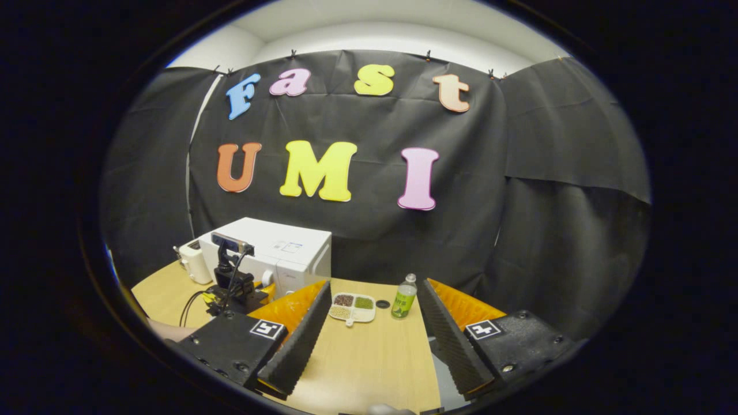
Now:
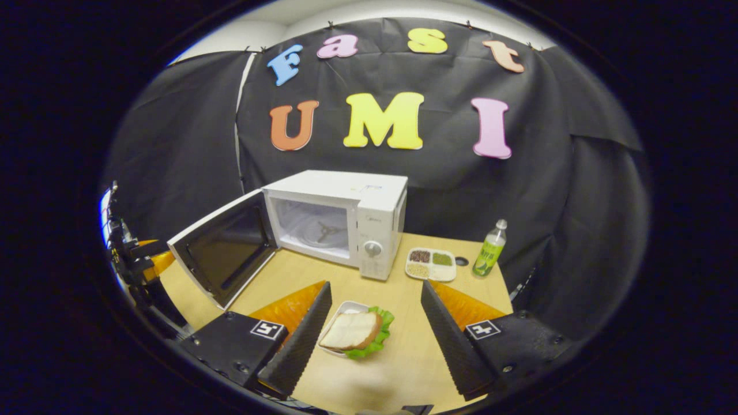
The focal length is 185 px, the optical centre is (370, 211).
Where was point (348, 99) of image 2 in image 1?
[287, 145]
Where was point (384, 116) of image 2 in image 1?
[318, 167]
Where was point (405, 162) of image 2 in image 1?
[334, 213]
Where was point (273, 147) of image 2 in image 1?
[218, 186]
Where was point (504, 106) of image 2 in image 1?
[434, 155]
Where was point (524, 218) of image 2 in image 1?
[450, 261]
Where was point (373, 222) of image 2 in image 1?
[289, 278]
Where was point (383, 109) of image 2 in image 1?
[317, 159]
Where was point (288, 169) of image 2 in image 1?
[230, 210]
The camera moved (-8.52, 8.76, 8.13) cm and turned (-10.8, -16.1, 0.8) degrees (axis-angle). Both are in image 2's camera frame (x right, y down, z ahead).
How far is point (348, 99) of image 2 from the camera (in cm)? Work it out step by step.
Same point in image 1: (287, 145)
Lens distortion: too large to triangulate
Depth: about 71.8 cm
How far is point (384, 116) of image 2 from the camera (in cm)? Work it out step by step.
Same point in image 1: (318, 167)
Lens distortion: too large to triangulate
Depth: about 71.9 cm
